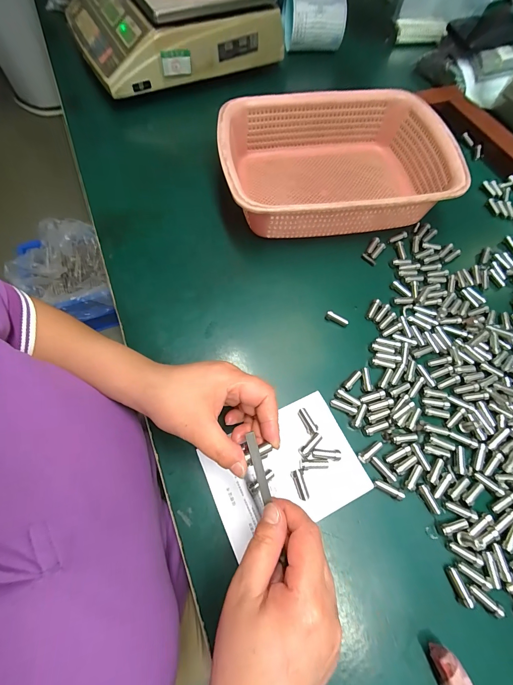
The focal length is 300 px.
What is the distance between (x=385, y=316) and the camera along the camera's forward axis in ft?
1.167

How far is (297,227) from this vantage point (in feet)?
1.216

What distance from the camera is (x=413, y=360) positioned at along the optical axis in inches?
13.25

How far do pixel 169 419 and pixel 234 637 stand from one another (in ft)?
0.438

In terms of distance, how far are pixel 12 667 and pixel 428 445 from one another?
0.331 m

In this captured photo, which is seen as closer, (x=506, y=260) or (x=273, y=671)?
(x=273, y=671)

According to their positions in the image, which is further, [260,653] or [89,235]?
[89,235]

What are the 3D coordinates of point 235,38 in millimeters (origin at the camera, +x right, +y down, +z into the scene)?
(-36, -505, 492)

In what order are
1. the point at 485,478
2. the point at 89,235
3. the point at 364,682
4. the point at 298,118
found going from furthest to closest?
the point at 89,235 > the point at 298,118 > the point at 485,478 > the point at 364,682

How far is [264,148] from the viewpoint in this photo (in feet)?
1.529

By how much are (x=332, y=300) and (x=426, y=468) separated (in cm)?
20.3

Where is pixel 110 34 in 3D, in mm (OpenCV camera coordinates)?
(-246, -516, 497)

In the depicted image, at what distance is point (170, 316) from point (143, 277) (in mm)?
67

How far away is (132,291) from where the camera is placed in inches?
14.07

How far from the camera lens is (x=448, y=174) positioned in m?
0.369

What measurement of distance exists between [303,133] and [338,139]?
0.060m

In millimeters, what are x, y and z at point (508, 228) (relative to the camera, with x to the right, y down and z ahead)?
(368, -167, 434)

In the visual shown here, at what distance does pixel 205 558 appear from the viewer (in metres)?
0.254

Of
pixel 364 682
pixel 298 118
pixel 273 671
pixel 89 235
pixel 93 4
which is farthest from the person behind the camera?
pixel 89 235

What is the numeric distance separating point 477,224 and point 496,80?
1.161 ft

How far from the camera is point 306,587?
0.175m

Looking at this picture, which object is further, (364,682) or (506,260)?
(506,260)

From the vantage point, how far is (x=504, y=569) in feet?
0.838
